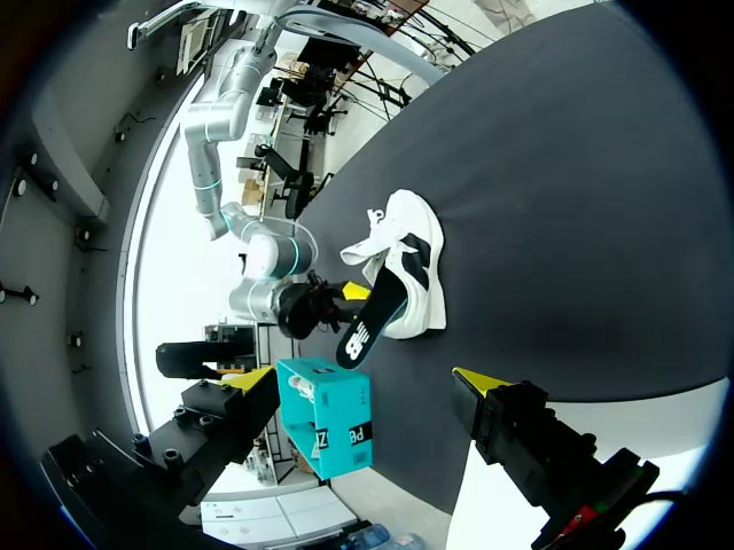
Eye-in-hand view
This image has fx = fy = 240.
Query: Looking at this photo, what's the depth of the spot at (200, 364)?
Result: 1736 millimeters.
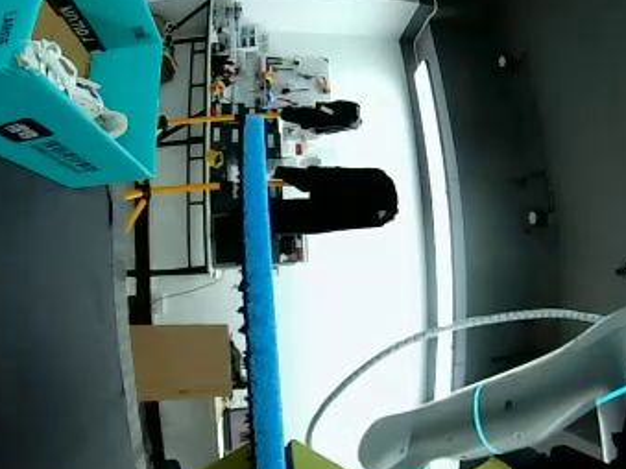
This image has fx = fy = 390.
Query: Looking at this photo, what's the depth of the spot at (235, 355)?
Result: 2732 millimeters.
